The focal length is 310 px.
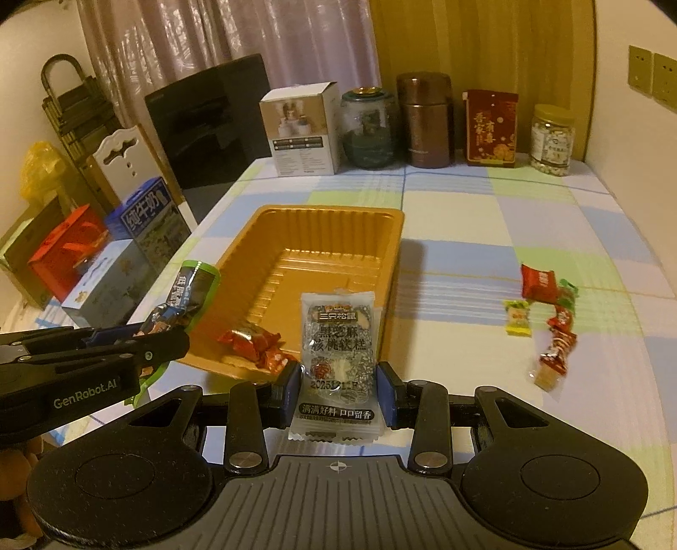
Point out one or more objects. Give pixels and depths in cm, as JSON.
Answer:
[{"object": "grey sesame-cake packet", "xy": [339, 339], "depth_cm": 14.5}]

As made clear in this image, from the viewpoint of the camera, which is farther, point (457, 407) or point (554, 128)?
point (554, 128)

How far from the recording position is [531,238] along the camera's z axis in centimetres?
40.5

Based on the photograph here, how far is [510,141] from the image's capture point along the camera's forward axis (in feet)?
1.673

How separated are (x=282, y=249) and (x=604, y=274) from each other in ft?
1.581

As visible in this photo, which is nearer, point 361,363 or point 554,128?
point 361,363

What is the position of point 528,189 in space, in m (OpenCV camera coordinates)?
(0.361, -0.195, 0.494)

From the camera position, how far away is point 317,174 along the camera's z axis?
0.632 metres

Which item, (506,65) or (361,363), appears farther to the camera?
(506,65)

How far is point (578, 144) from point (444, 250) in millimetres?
532

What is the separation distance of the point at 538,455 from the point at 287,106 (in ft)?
2.077

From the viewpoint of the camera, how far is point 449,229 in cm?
44.7

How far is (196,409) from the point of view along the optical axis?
79mm

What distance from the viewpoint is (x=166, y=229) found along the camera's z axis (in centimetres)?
89.8

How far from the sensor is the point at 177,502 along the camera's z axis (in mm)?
41

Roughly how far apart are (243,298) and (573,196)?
0.610m

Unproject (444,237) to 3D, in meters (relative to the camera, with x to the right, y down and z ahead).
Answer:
(0.157, -0.079, 0.435)

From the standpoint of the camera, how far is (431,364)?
0.999 ft
